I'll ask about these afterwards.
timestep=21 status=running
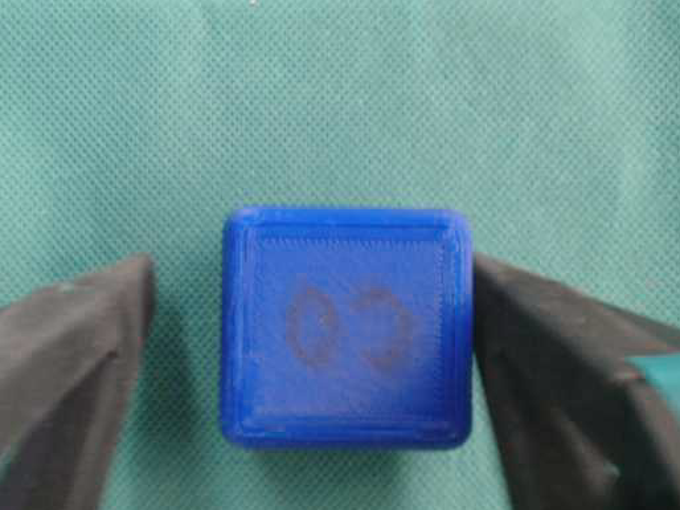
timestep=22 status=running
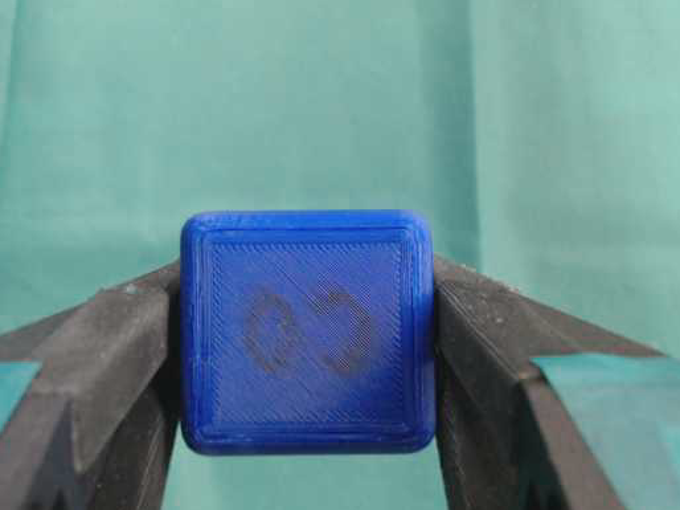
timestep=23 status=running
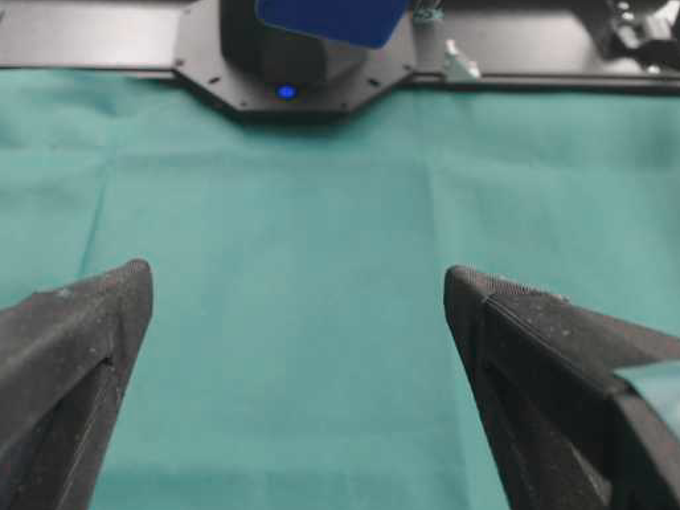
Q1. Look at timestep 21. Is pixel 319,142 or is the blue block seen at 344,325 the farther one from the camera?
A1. Pixel 319,142.

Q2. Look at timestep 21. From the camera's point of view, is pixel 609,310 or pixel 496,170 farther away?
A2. Pixel 496,170.

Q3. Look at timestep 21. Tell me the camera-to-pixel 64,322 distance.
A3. Approx. 11.7 centimeters.

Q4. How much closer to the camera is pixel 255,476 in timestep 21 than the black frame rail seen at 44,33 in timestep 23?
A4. 56.2 centimeters.

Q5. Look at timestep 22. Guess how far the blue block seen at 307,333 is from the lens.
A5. Approx. 14.1 centimeters.

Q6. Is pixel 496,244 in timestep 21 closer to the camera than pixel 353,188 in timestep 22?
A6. Yep.

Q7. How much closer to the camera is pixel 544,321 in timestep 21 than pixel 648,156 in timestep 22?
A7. 32.3 centimeters.

